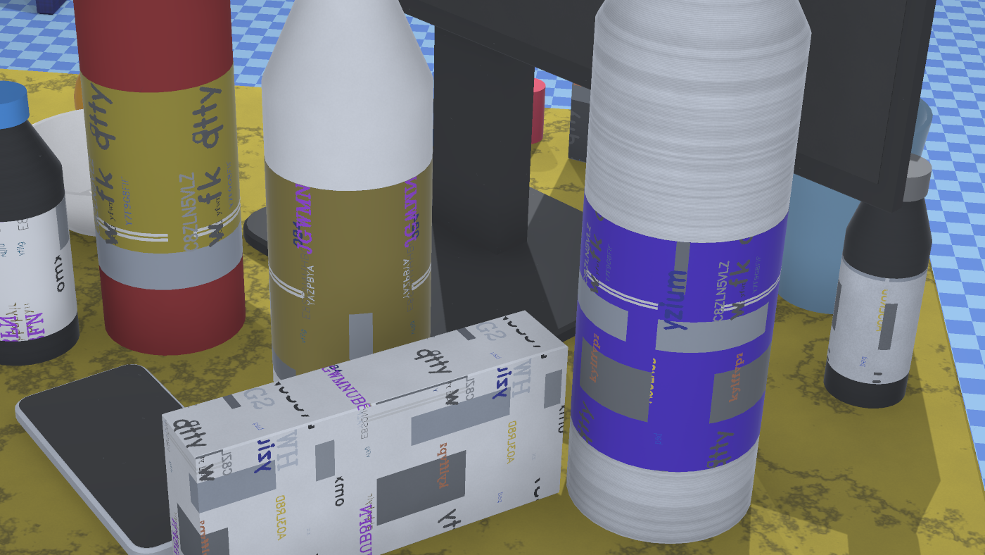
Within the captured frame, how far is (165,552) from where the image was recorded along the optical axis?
74.7 cm

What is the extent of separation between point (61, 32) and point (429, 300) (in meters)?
2.418

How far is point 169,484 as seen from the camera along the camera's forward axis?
0.720 m

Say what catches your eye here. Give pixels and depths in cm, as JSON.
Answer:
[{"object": "phone", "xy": [110, 450], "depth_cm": 80.6}]

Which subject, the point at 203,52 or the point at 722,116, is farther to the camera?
the point at 203,52

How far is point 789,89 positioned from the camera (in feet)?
2.220

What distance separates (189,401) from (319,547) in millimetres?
156

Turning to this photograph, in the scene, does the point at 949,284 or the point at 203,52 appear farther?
the point at 949,284

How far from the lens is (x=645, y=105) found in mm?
672

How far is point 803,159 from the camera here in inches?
30.77

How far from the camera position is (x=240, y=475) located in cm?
69.4

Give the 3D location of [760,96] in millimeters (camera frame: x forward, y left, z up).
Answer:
(667, -105, 71)

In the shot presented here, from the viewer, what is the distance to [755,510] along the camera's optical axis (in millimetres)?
794

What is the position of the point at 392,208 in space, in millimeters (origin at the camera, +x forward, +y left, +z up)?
(748, 44, 30)

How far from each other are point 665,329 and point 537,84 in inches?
17.40

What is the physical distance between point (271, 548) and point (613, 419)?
0.158 meters

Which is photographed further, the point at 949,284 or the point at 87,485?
the point at 949,284

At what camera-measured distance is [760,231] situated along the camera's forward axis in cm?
70.2
